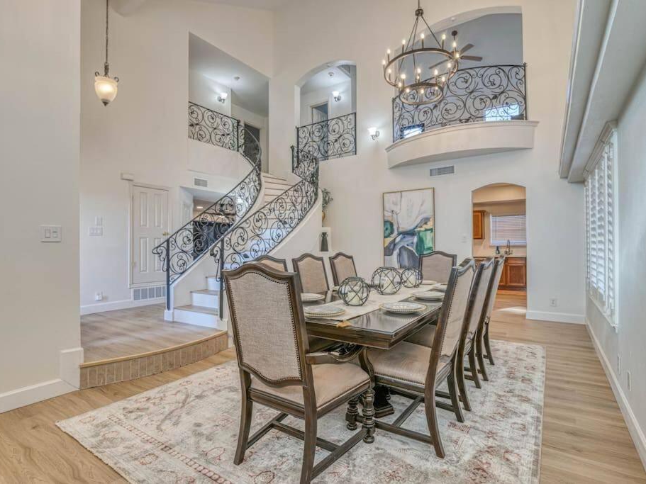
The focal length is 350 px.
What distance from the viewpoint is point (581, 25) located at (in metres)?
1.58

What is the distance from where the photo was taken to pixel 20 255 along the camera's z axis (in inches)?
106

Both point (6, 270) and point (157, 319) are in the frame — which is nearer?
point (6, 270)

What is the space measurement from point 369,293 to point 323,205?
4877 mm

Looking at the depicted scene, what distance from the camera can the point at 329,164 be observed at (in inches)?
295

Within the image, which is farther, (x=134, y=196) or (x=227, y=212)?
(x=227, y=212)

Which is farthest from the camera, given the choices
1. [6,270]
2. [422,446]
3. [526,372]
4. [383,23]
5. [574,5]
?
[383,23]

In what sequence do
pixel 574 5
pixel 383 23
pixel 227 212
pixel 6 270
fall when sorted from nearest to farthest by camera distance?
1. pixel 6 270
2. pixel 574 5
3. pixel 383 23
4. pixel 227 212

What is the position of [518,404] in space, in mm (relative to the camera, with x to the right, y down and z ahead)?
(1451, 1201, 2520)

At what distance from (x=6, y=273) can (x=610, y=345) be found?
4900 mm

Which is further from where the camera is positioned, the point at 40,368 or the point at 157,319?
the point at 157,319

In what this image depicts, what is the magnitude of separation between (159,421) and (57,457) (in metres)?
0.55

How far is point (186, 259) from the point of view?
6.12 meters

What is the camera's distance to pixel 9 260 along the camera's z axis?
2646 millimetres

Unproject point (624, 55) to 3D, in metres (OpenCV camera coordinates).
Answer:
(1.54, -0.95, 1.72)

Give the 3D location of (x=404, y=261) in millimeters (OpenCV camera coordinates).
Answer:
(1557, 375, 6529)

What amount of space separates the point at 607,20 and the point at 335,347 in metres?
2.30

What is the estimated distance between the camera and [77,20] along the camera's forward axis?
3.05 meters

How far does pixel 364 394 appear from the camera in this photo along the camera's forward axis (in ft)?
6.57

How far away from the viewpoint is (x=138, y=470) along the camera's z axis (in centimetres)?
187

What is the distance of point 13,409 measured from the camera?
2613mm

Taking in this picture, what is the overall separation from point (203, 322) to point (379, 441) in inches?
115

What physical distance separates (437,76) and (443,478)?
4022 mm
